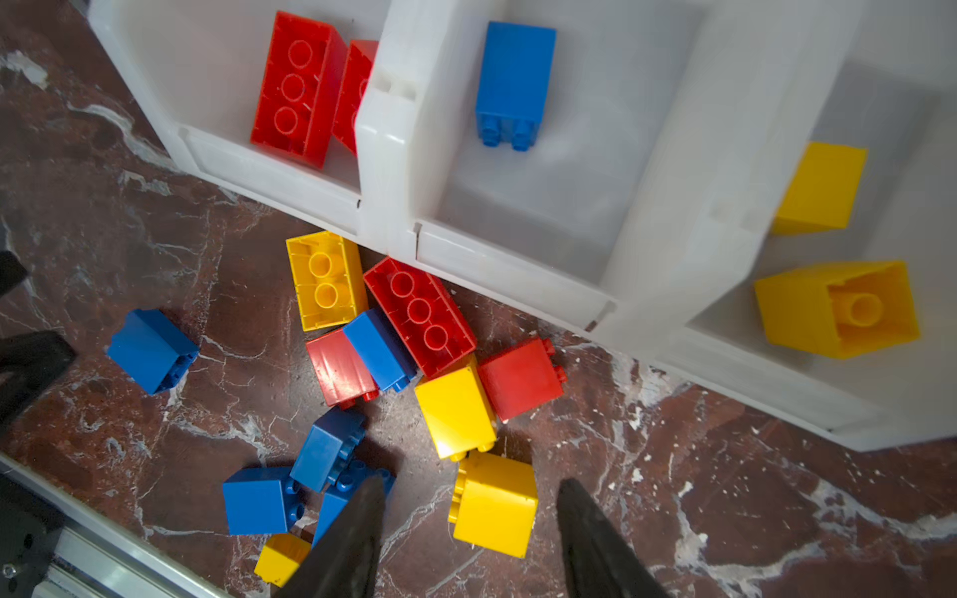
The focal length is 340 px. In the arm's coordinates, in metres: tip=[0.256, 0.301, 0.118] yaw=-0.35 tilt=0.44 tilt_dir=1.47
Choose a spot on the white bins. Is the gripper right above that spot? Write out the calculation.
White bins: at (674, 218)
Where the gripper would land: (480, 399)
Gap right in the image ~ 0.077 m
Gap up in the image ~ 0.078 m
Image right, in the arm's axes = (cos(yaw), sin(yaw)) = (cos(-0.35), sin(-0.35)) = (0.939, -0.343)
Image up, in the arm's axes = (-sin(yaw), cos(yaw)) = (0.343, 0.939)
Move = gap right * image right + gap up * image up = 0.077 * (0.939, -0.343) + 0.078 * (0.343, 0.939) = (0.099, 0.047) m
Target = tip + move = (0.256, 0.301) + (0.099, 0.047) = (0.355, 0.348) m
Distance to move = sqrt(0.099**2 + 0.047**2) = 0.110 m
Lined up (within 0.02 m)? 0.110 >= 0.02, so no
